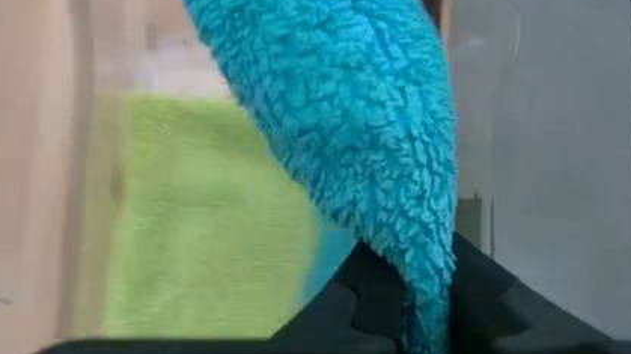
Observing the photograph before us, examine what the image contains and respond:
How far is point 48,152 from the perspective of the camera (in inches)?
9.67

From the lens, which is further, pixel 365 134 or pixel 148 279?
pixel 148 279

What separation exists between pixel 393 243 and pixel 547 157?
1441 millimetres

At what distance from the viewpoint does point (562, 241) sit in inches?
53.65

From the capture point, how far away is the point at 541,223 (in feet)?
4.418

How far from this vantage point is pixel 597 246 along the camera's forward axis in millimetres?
1396

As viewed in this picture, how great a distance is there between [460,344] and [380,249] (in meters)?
0.027

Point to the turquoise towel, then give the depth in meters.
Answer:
(335, 89), 0.090 meters

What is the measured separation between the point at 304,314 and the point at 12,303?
0.737 ft

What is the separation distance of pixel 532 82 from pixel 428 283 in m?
1.452

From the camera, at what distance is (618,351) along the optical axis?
0.034m

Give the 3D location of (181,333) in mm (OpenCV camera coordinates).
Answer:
(-56, 66, 213)

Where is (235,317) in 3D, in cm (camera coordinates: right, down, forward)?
(-3.4, 5.9, 21.3)

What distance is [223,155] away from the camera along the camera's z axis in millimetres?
230

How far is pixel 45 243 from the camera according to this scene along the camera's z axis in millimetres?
243

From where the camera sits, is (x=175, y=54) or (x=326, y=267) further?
(x=175, y=54)

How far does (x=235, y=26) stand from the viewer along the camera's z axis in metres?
0.098

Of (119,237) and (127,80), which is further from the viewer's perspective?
(127,80)
